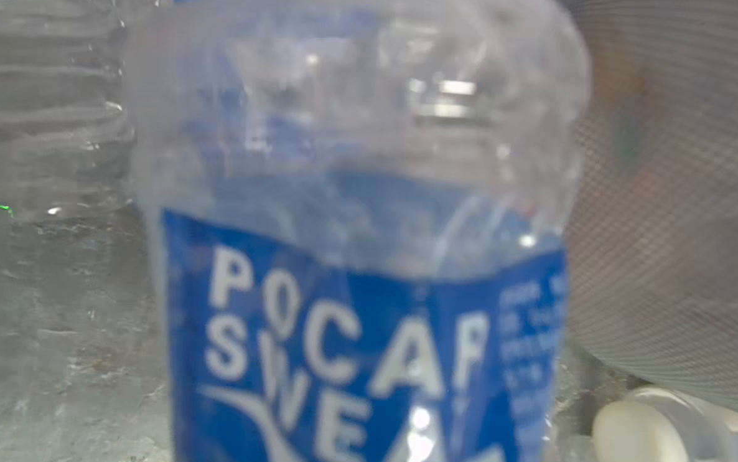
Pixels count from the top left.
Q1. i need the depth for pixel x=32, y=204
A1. roughly 14.9 cm

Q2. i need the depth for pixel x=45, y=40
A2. roughly 15.0 cm

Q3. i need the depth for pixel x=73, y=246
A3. roughly 15.5 cm

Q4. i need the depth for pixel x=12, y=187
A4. roughly 14.6 cm

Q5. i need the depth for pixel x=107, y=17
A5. roughly 15.8 cm

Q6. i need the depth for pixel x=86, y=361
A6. roughly 15.7 cm

